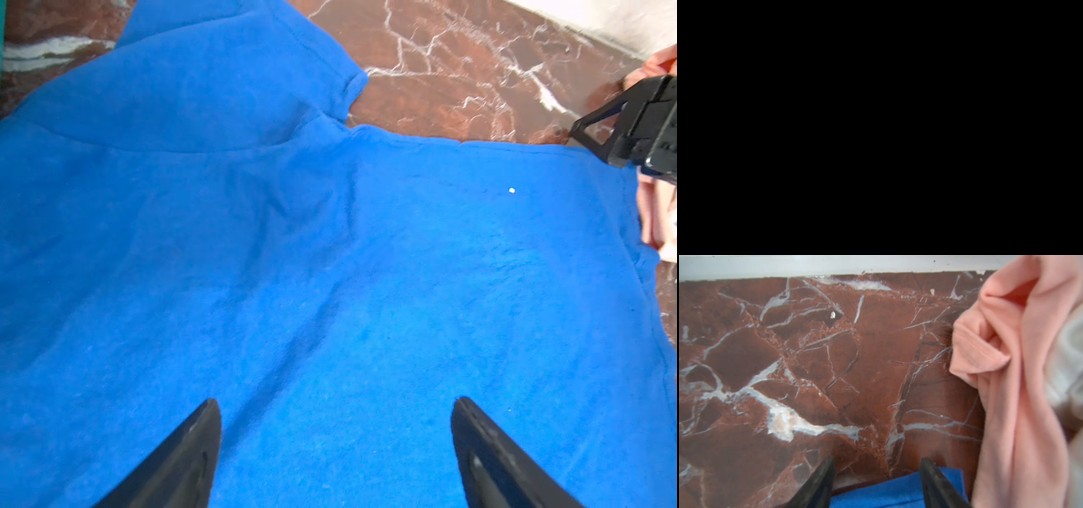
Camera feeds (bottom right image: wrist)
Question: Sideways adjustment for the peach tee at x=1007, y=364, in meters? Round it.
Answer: 0.07 m right

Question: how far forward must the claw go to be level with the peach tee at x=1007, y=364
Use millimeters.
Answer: 13 mm

